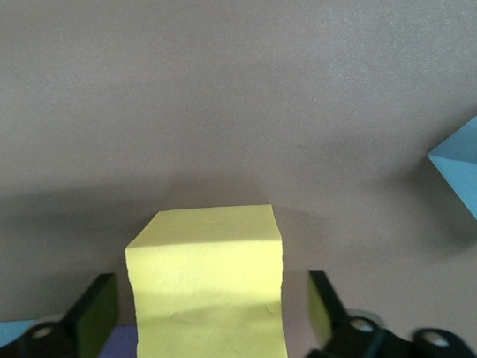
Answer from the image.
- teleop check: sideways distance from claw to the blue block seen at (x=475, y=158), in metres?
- About 0.115m right, I think.
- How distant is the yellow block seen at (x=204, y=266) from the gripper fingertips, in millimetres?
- 38mm away.
